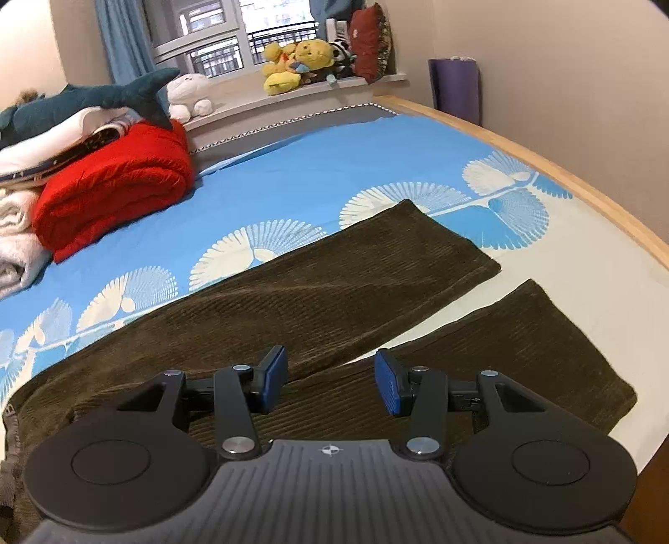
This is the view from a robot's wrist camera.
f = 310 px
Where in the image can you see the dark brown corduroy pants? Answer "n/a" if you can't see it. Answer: (335, 293)
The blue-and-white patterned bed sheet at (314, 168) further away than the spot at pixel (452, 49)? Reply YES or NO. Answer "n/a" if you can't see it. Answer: NO.
